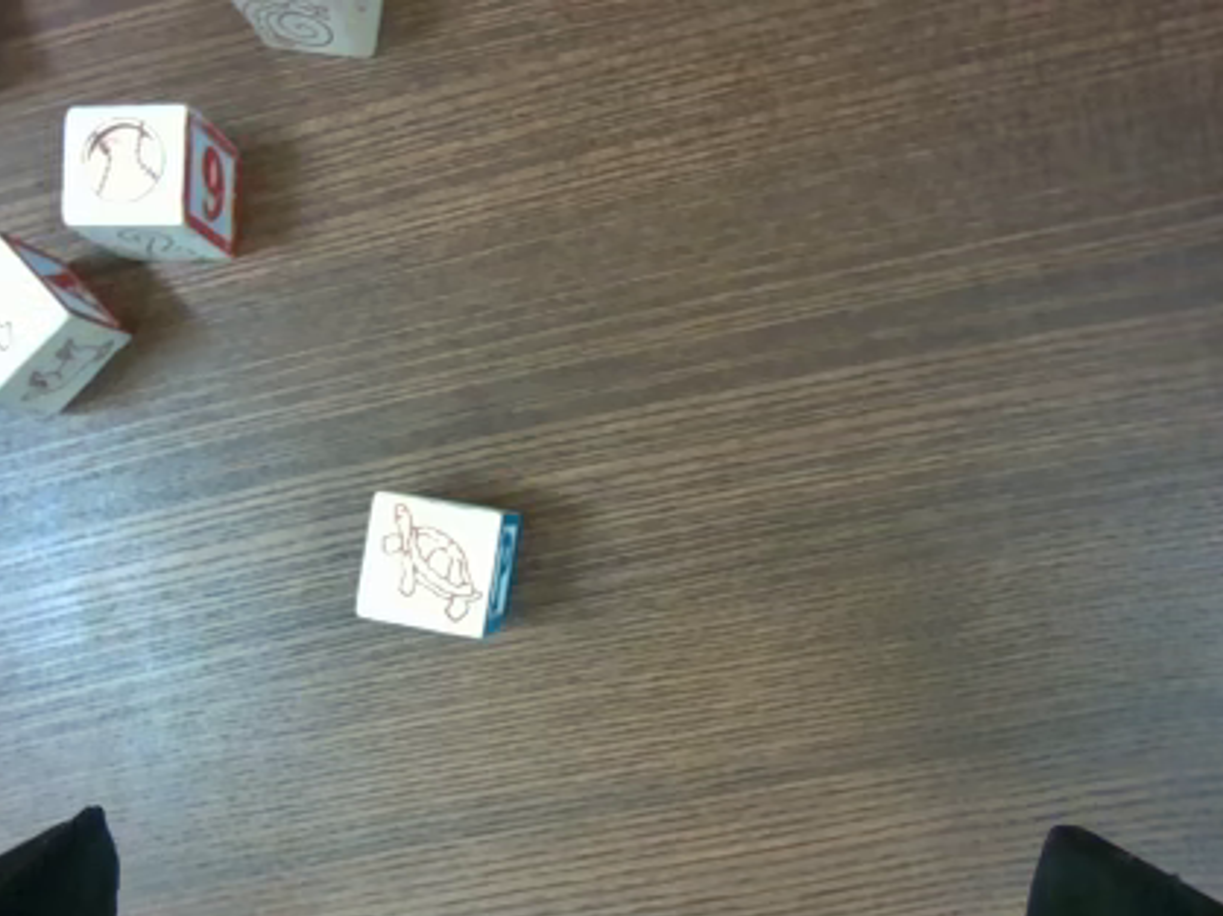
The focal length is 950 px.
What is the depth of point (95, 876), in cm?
9.2
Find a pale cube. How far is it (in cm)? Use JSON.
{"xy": [13, 320], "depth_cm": 22.7}
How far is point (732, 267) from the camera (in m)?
0.242
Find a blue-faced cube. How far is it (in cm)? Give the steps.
Pixel: (443, 542)
Edge pixels: (428, 627), (449, 500)
Span in the image = sqrt((449 - 428)^2 + (627 - 500)^2) = 129 px
Physical span: about 2.9 cm
Distance from the camera = focal length * physical span / span in the image = 950 * 2.9 / 129 = 21.4 cm
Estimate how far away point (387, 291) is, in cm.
24.9
